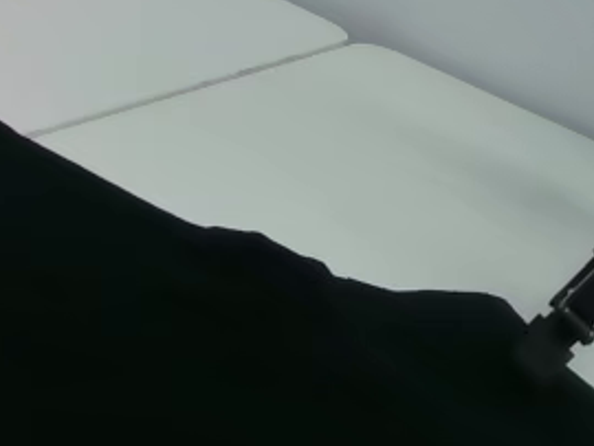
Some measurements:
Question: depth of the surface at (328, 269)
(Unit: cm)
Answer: Approximately 57.3 cm

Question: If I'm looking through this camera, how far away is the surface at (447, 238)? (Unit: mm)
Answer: Approximately 644 mm

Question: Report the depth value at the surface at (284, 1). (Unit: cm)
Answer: Approximately 93.0 cm

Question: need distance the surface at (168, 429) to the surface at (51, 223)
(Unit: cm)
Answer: Approximately 13.1 cm

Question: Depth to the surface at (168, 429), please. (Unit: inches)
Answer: Approximately 16.9 in

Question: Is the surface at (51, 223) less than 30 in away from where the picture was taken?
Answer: Yes

